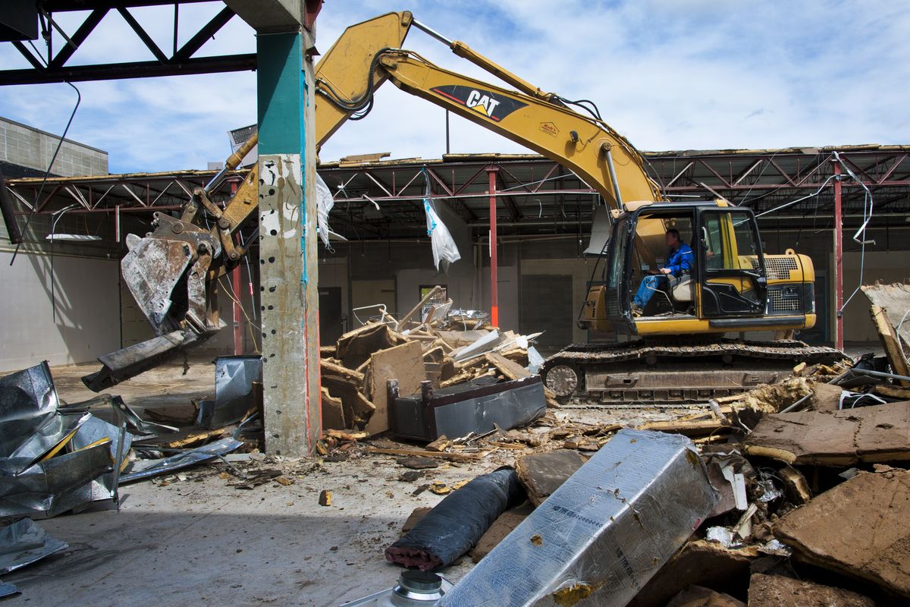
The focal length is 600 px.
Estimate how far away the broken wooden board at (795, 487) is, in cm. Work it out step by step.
Edges: (786, 465), (805, 503)
True span ≈ 23.6 cm
Apparent span = √((805 − 786)² + (503 − 465)²) = 42 px
Distance from the camera = focal length × true span / apparent span = 600 × 23.6 / 42 = 337.1 cm
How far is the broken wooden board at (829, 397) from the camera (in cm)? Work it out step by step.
Edges: (811, 397), (840, 397)
True span ≈ 22.3 cm
Apparent span = 840 − 811 = 29 px
Distance from the camera = focal length × true span / apparent span = 600 × 22.3 / 29 = 461.4 cm
